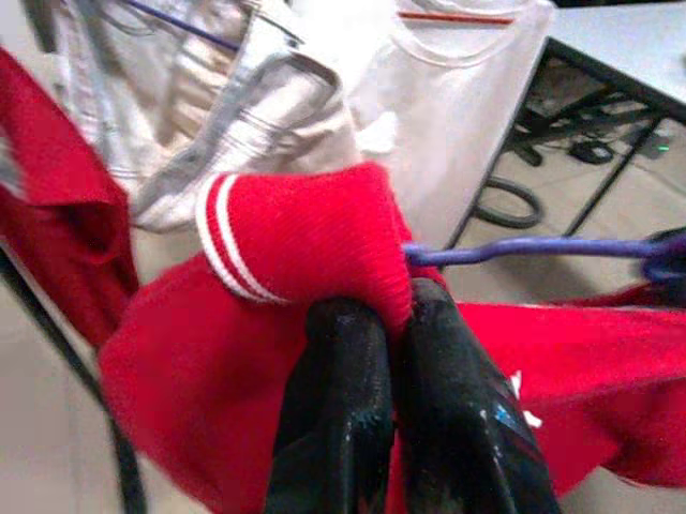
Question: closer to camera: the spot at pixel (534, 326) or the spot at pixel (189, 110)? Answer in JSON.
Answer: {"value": "spot at pixel (534, 326)"}

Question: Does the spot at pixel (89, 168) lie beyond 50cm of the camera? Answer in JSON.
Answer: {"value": false}

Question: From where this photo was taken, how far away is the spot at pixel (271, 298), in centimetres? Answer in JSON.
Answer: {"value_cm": 9.0}

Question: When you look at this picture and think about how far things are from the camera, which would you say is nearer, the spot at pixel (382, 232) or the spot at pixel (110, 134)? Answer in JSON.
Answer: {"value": "spot at pixel (382, 232)"}

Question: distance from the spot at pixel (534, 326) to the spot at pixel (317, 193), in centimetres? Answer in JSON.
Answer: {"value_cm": 6.1}

